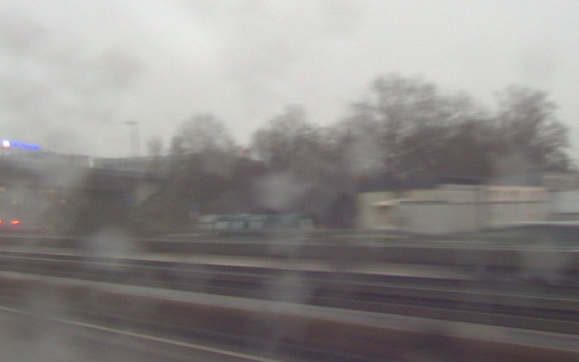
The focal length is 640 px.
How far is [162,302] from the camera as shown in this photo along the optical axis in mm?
11169

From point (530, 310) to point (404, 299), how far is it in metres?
1.44

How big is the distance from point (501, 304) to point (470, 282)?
3.46ft

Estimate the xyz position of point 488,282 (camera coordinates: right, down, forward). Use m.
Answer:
(2.20, 1.08, 6.93)

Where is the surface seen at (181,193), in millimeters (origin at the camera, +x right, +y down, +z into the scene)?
(-10822, 1326, 65666)

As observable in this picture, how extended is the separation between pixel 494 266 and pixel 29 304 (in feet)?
29.8

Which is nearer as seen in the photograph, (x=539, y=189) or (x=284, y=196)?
(x=284, y=196)

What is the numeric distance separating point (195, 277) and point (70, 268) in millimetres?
3766

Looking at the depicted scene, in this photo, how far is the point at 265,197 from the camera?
157ft

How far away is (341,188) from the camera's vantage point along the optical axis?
47.3 metres

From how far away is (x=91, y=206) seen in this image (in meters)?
72.7

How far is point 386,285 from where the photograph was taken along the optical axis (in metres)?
6.98

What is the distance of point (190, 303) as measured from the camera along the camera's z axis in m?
11.2

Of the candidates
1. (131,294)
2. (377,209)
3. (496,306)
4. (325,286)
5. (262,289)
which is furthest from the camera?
(377,209)

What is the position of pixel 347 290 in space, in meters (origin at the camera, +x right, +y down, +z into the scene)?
(0.68, 1.22, 7.32)

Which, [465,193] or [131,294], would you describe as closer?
[131,294]

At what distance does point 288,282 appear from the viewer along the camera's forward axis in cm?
804

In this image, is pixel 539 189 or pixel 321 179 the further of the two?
pixel 539 189

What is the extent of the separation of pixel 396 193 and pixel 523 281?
36.7 meters

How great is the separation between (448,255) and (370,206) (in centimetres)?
3782

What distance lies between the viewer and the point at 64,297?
39.2 feet

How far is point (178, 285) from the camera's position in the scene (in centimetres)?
948

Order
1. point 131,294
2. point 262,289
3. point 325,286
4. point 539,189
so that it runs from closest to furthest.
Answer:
1. point 325,286
2. point 262,289
3. point 131,294
4. point 539,189
